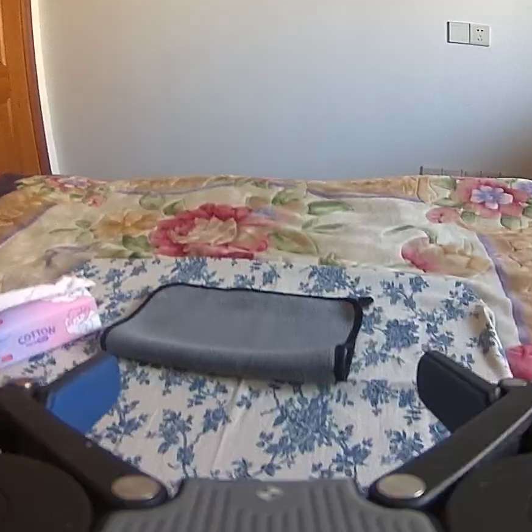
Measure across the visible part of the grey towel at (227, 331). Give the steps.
Actual span ≈ 29.3 cm
Endpoints: (116, 323), (354, 342)
Apparent span = √((354 - 116)² + (342 - 323)²) = 239 px
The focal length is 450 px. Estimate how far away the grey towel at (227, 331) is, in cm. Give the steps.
Distance = focal length · actual span / apparent span = 450 · 29.3 / 239 = 55.2 cm
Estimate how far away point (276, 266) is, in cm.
71.3
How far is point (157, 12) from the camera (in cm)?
167.6
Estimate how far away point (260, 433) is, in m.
0.406
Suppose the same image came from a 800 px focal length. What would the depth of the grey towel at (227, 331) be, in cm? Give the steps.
Distance = focal length · actual span / apparent span = 800 · 29.3 / 239 = 98.1 cm
